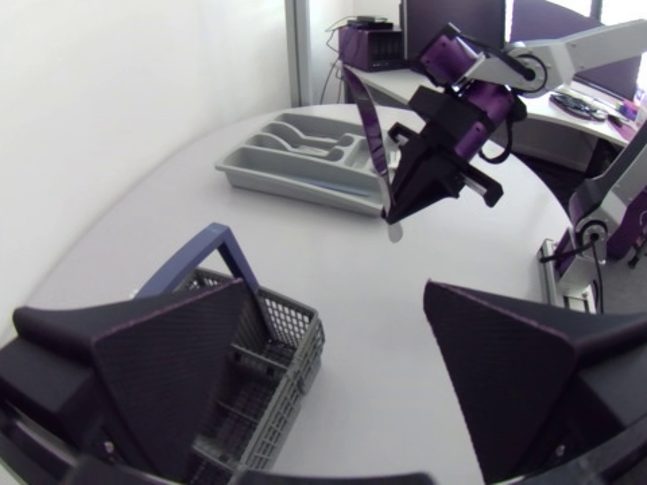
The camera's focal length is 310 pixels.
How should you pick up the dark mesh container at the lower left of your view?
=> Grip it by its blue-grey handle and lift it straight up so it stays level.
From where the camera is, is the spot at pixel (223,140) the more distant one compared to the organizer @ (301,159)?
=> Yep
What is the distance between the camera and the basket @ (259,371)?
=> The depth is 260 millimeters.
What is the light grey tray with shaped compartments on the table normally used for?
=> Sorting cutlery in a drawer
Using depth, how far is the spot at pixel (223,140) from the spot at pixel (302,28)?
=> They're about 414 millimeters apart.
Any idea how far the basket @ (259,371) is from the organizer @ (301,159)?
=> ~435 millimeters
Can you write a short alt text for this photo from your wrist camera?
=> A robot arm works above a white table that holds a grey divided tray and a dark plastic basket.
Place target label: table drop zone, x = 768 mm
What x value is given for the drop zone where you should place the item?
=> The drop zone's x value is 768 mm.
